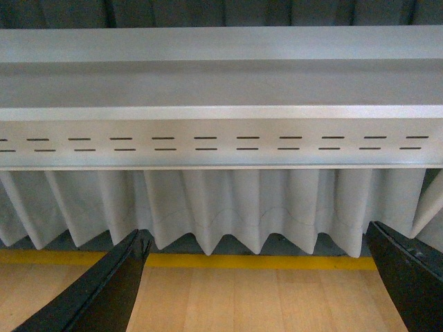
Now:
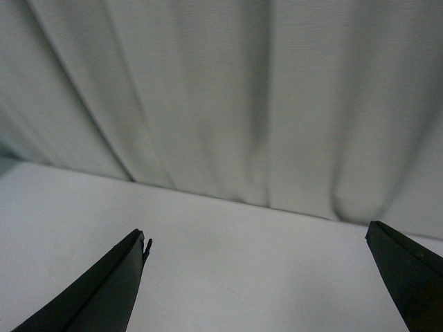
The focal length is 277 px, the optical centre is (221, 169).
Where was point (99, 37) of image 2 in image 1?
[131, 74]
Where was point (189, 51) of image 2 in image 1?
[192, 81]
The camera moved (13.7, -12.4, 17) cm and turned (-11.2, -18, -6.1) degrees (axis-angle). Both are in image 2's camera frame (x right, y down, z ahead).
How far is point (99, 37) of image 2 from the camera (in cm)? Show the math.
Match in image 1: (131, 74)
Lens distortion: small
With the camera's turn undone = (131, 74) rotated by (11.2, 18, 6.1) degrees = (231, 9)
Shift in x = 231 - 99 = 132 px
Pixels from centre = 231 - 221 = 10 px
Depth = (focal length * move right - pixels from centre * move ahead) / shift = (277 * 13.7 - 10 * 17) / 132 = (3794.9 - 170) / 132 = 3624.9 / 132 = 27.5 cm
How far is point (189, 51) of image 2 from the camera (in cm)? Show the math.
Match in image 1: (192, 81)
Lens distortion: small
With the camera's turn undone = (192, 81) rotated by (11.2, 18, 6.1) degrees = (295, 15)
Shift in x = 295 - 189 = 106 px
Pixels from centre = 295 - 221 = 74 px
Depth = (focal length * move right - pixels from centre * move ahead) / shift = (277 * 13.7 - 74 * 17) / 106 = (3794.9 - 1258) / 106 = 2536.9 / 106 = 23.9 cm
